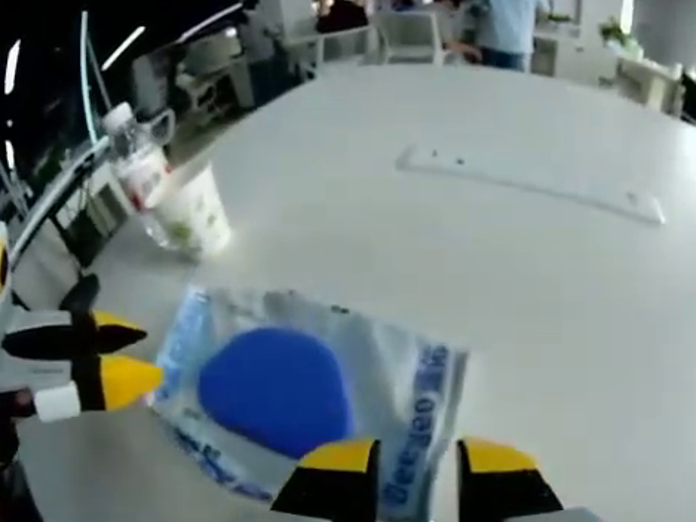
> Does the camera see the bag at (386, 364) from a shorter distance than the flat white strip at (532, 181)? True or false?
true
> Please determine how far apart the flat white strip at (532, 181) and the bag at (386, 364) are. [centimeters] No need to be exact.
My estimate is 24cm.
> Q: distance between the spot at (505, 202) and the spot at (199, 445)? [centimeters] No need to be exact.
Just about 31cm.
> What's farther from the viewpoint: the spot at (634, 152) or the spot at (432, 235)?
Farther: the spot at (634, 152)
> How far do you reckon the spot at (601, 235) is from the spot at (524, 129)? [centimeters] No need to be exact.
It's about 22cm.
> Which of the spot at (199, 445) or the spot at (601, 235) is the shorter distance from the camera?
The spot at (199, 445) is in front.
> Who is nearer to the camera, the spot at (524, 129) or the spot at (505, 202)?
The spot at (505, 202) is closer to the camera.
